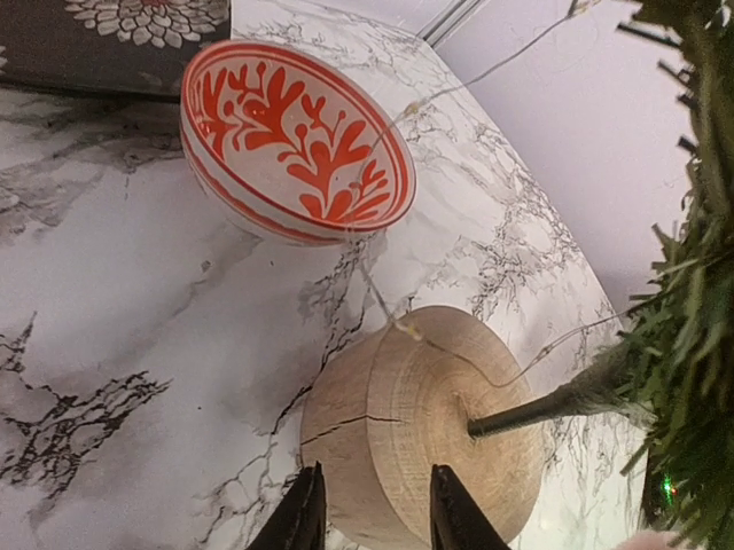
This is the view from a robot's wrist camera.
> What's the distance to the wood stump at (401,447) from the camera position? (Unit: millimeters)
about 120 mm
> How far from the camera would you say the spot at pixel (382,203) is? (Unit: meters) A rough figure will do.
about 0.18 m
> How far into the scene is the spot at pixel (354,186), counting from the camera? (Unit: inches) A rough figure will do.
about 8 in
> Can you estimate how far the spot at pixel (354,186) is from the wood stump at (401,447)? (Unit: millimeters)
about 133 mm
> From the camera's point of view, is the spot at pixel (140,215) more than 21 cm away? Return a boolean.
false
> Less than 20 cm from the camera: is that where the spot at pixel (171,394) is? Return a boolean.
true
